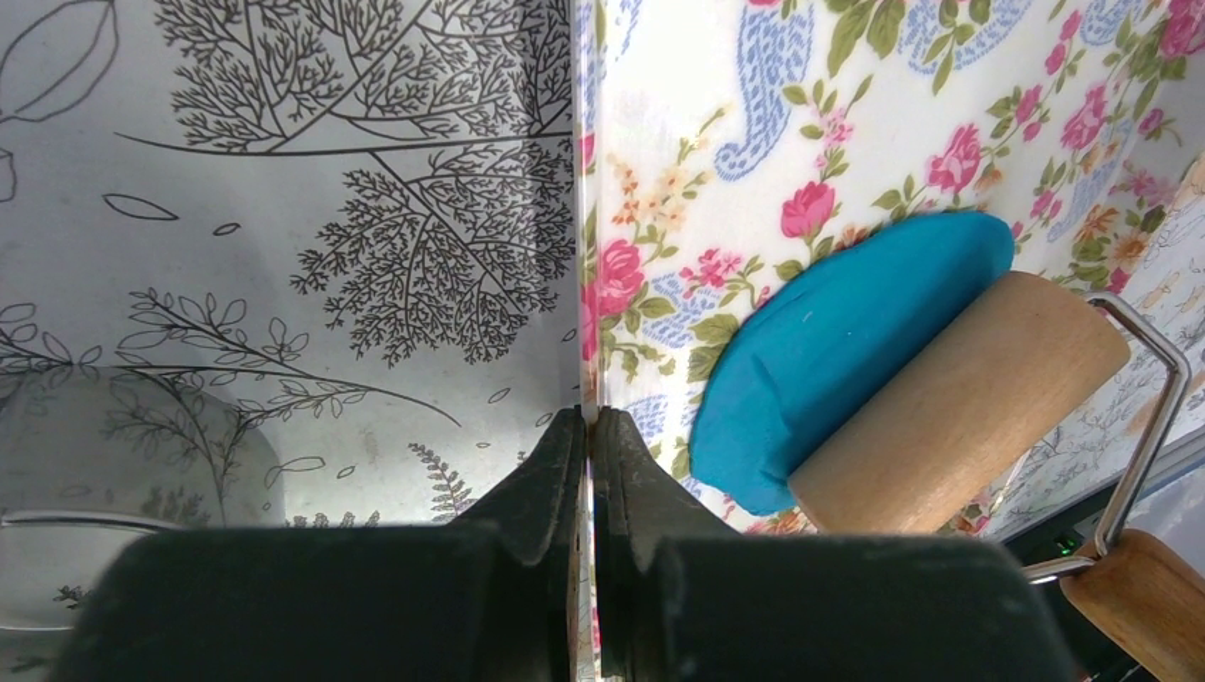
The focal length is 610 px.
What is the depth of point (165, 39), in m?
0.082
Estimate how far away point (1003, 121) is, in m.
0.156
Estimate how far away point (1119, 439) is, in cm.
37.9
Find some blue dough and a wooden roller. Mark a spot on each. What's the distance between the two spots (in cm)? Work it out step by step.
Blue dough: pixel (856, 316), depth ≈ 17.1 cm
Wooden roller: pixel (1026, 354), depth ≈ 16.7 cm
Difference across the image ≈ 4.7 cm
Depth difference = 17.1 − 16.7 = 0.4 cm
Straight-line distance = √(difference across the image² + depth difference²) = √(4.7² + 0.4²) = 4.7 cm
